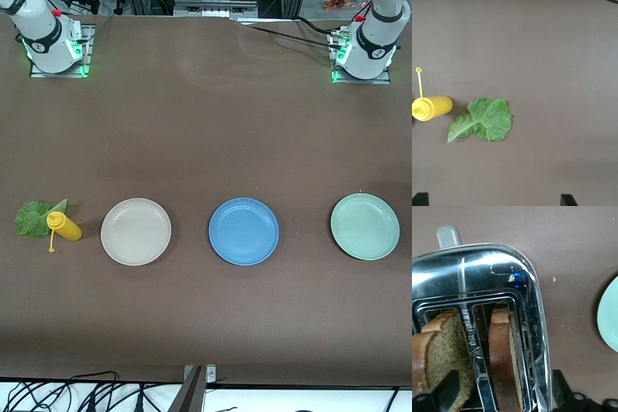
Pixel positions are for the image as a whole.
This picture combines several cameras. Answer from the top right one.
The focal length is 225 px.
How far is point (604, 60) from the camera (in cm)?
56.8
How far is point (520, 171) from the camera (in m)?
0.604
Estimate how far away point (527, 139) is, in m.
0.594
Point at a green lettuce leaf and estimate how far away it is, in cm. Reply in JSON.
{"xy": [486, 120], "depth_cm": 57.0}
